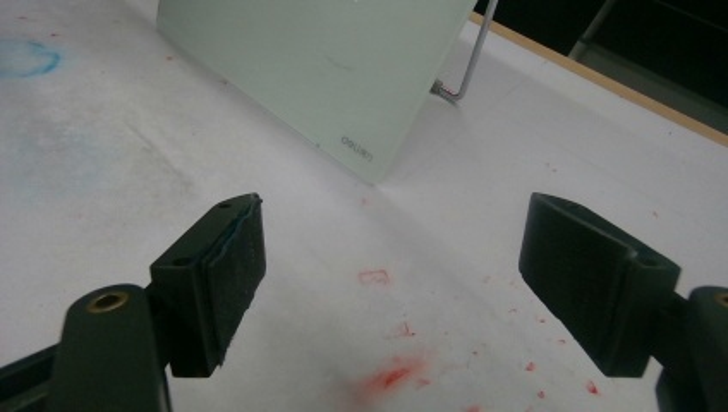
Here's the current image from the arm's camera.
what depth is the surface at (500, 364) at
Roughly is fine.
6 in from the camera.
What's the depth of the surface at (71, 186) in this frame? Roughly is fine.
About 7 in from the camera.
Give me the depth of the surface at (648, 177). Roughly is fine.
The surface at (648, 177) sits about 11 in away.
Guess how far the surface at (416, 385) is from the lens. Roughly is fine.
Close to 6 in.
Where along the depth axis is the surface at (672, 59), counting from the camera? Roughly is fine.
Maybe 53 in.
